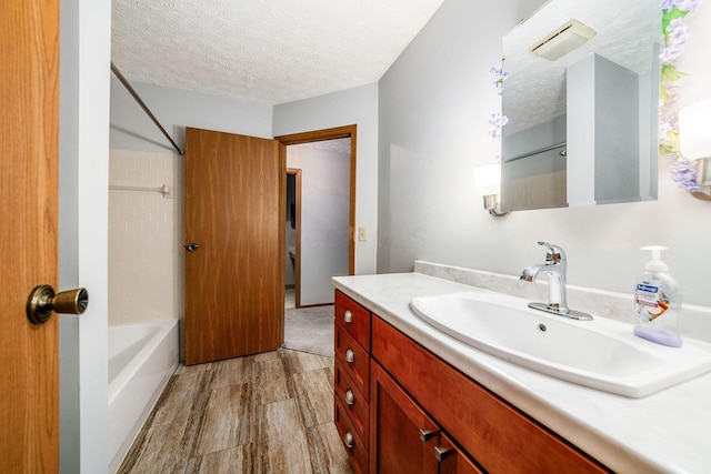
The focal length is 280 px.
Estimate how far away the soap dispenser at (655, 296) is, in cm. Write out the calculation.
Edges: (658, 245), (658, 344)
Actual size ≈ 20.3 cm
Apparent size = 344 - 245 = 99 px
Depth = focal length · actual size / apparent size = 280 · 20.3 / 99 = 57.4 cm
